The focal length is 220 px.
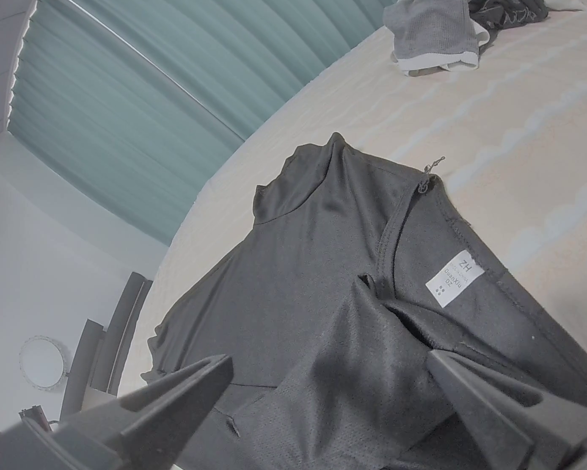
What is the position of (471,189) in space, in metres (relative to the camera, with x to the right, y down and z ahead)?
(0.124, -0.034, 0.124)

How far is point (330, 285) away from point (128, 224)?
278.6cm

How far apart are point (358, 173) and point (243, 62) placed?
1.540 meters

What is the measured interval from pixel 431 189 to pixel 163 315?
667mm

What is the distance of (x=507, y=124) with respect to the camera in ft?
0.395

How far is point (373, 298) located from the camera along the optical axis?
112 millimetres

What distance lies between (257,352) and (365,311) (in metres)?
0.124

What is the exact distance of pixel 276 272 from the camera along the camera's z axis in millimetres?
235

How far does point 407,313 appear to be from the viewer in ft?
0.322

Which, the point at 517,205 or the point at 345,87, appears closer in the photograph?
the point at 517,205

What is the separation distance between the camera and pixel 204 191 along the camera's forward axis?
135.5cm

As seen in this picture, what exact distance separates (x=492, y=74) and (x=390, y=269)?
0.265 metres

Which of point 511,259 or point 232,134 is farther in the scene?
point 232,134

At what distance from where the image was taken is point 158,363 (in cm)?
37.0

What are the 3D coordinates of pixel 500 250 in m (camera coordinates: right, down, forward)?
(0.115, 0.007, 0.091)

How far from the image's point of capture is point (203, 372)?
74mm

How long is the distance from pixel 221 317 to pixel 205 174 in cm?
181.8

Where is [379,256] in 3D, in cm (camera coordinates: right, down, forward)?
(6.1, 1.5, 14.7)

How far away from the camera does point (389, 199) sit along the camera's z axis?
167mm

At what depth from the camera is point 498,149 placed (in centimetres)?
11.8

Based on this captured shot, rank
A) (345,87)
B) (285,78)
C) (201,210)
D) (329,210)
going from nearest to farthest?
(329,210), (345,87), (201,210), (285,78)

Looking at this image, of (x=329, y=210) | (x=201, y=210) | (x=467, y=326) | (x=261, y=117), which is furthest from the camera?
(x=261, y=117)

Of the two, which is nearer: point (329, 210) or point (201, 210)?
point (329, 210)
